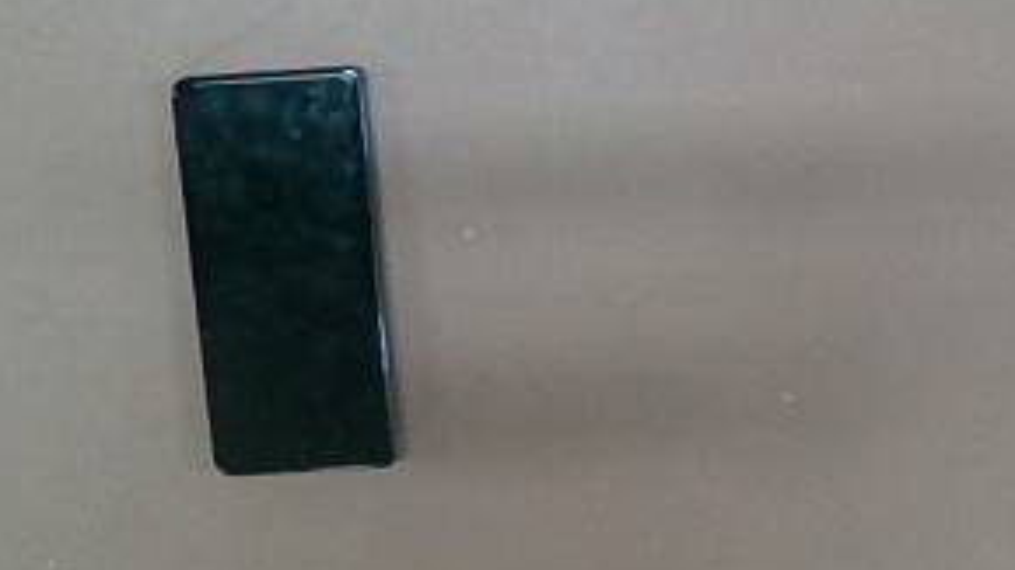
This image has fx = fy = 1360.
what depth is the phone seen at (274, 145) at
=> approximately 0.515 m
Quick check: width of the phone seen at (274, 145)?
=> approximately 0.073 m
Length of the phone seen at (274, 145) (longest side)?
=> approximately 0.157 m
